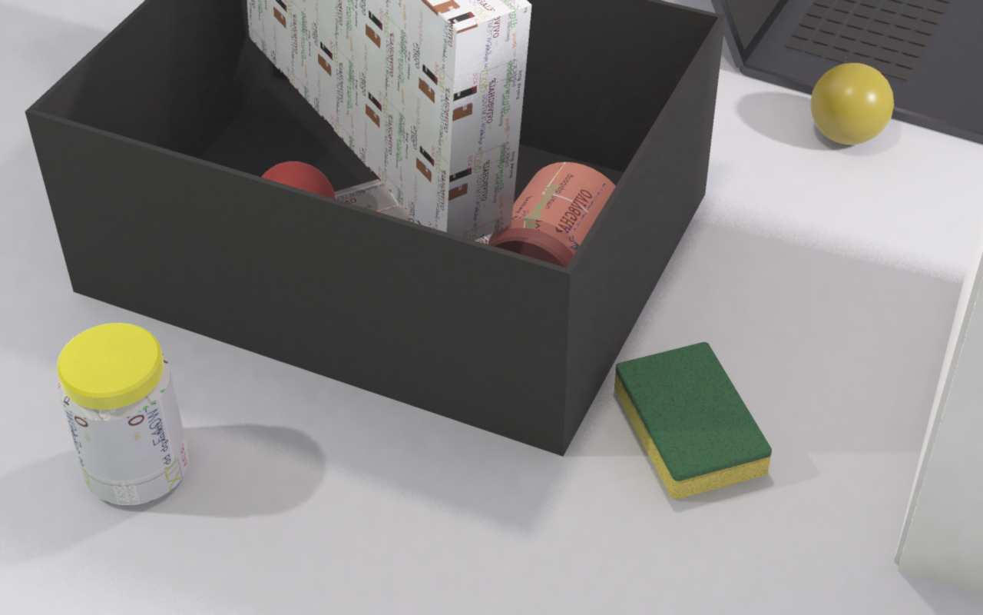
**Question:** How far from the camera would you say the jar at (x=122, y=413) is? Measure in cm. Leave out the unit.
**Answer:** 97.1

**Question:** How far from the camera would you say the box at (x=414, y=94) is? Measure in cm. Leave out the unit.
**Answer:** 103.0

**Question:** How far from the camera would you say the spot at (x=535, y=28) is? Measure in cm. Leave out the unit.
**Answer:** 121.4

**Question:** How far from the camera would you say the sponge at (x=691, y=420) is? Measure in cm. Leave out the unit.
**Answer:** 105.2

**Question:** How far from the camera would you say the ball at (x=852, y=104) is? Measure in cm. Leave out the unit.
**Answer:** 125.4

**Question:** How far from the camera would you say the spot at (x=848, y=74) is? Measure in cm. Leave out the unit.
**Answer:** 126.1

**Question:** Need depth of the spot at (x=88, y=536) from the camera. Measure in cm. Leave out the unit.
**Answer:** 101.8

**Question:** How far into the scene is the spot at (x=552, y=390), counting from the camera? Measure in cm. Leave out the unit.
**Answer:** 102.2

